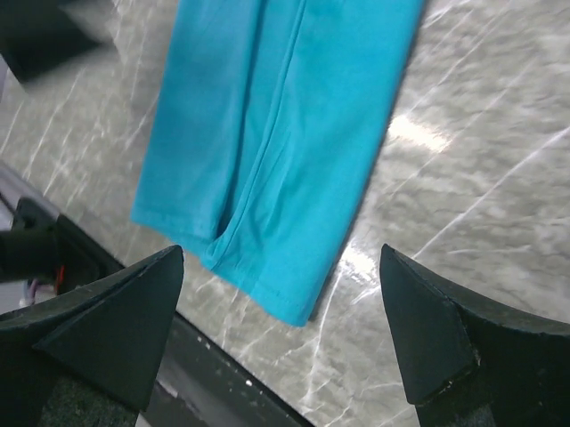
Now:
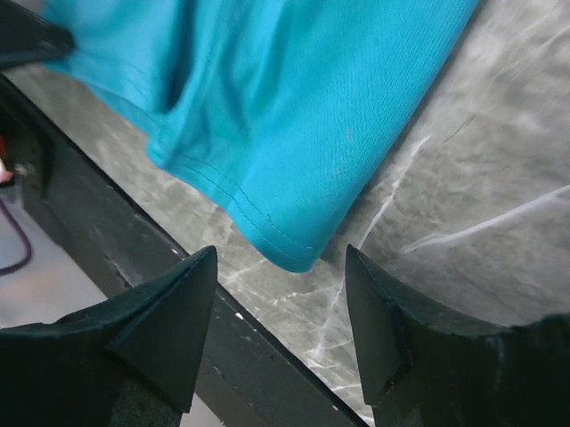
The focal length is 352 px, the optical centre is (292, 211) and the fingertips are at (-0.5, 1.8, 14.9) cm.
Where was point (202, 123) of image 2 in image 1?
[237, 242]
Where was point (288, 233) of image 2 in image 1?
[289, 299]
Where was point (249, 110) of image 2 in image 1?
[263, 234]
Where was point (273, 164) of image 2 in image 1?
[278, 262]
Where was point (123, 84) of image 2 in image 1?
[192, 226]
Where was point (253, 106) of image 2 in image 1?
[265, 232]
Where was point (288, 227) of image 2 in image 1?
[289, 295]
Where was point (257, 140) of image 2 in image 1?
[268, 250]
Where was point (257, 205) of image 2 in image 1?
[270, 286]
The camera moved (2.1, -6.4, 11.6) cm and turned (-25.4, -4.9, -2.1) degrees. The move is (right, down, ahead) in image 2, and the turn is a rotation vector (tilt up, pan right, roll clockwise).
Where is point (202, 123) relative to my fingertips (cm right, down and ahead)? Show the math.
In image 1: (237, 242)
Lens distortion: small
Corrected for the turn = (237, 242) rotated by (25.4, 4.9, 2.1) degrees = (267, 79)
Disparity in x = 267 - 202 = 65 px
Pixels from centre = 267 - 292 = -25 px
Depth = (focal length × move right - pixels from centre × move ahead) / disparity = (352 × 2.1 - (-25) × 11.6) / 65 = (739.2 - (-290)) / 65 = 1029.2 / 65 = 15.8 cm
Right of the camera = (x - centre x) × depth / focal length = (202 - 292) × 15.8 / 352 = -4.0 cm
Down from the camera = (y - centre y) × depth / focal length = (123 - 211) × 15.8 / 352 = -4.0 cm
From the fingertips = (right, down, depth) - fingertips = (-4.0, -4.0, 15.8) - (-0.5, 1.8, 14.9) = (-3.5, -5.8, 0.9) cm
Between the fingers? no
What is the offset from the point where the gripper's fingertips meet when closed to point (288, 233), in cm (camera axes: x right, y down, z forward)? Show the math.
In image 1: (289, 299)
Lens distortion: small
Corrected for the turn = (289, 299) rotated by (25.4, 4.9, 2.1) degrees = (319, 141)
Disparity in y = 141 - 233 = -92 px
Pixels from centre = 141 - 211 = -70 px
Depth = (focal length × move down - pixels from centre × move ahead) / disparity = (352 × (-6.4) - (-70) × 11.6) / (-92) = (-2252.8 - (-812)) / (-92) = -1440.8 / (-92) = 15.7 cm
Right of the camera = (x - centre x) × depth / focal length = (288 - 292) × 15.7 / 352 = -0.2 cm
Down from the camera = (y - centre y) × depth / focal length = (233 - 211) × 15.7 / 352 = 1.0 cm
From the fingertips = (right, down, depth) - fingertips = (-0.2, 1.0, 15.7) - (-0.5, 1.8, 14.9) = (0.3, -0.8, 0.8) cm
Between the fingers? maybe
